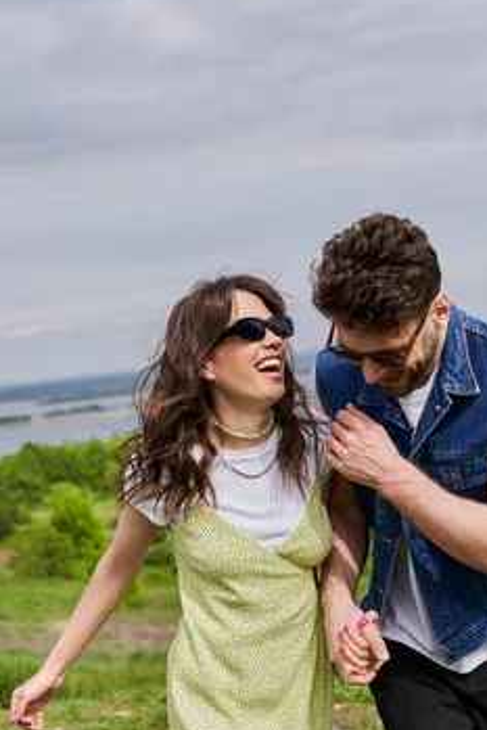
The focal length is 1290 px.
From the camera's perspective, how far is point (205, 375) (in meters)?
3.53

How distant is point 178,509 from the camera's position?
348 cm

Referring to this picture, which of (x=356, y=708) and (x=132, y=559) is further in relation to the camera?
(x=356, y=708)

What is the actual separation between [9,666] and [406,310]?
33.7ft

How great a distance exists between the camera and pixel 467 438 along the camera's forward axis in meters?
3.41

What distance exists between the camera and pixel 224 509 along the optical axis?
3494 mm

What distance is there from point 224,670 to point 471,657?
2.19ft

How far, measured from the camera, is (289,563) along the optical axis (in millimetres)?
3489

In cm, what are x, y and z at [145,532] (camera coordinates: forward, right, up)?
(363, -28, -47)

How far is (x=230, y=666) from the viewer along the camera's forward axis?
345 cm

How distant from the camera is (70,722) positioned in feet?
29.6

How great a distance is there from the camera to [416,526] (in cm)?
326

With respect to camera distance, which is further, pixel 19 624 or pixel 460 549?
pixel 19 624

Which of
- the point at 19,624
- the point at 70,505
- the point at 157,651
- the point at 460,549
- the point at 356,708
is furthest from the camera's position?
the point at 70,505

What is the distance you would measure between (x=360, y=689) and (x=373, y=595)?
5.24m

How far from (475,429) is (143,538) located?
986mm

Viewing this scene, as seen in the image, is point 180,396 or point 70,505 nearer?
point 180,396

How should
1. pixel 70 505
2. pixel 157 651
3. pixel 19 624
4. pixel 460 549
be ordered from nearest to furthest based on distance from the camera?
pixel 460 549, pixel 157 651, pixel 19 624, pixel 70 505

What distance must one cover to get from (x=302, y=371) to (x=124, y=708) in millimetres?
6076

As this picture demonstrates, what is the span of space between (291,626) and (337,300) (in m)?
0.92

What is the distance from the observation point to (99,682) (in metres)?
12.6

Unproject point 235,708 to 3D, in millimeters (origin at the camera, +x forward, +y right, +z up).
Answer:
(3451, -23, -918)

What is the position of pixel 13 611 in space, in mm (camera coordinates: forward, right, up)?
(33101, -5952, -6392)
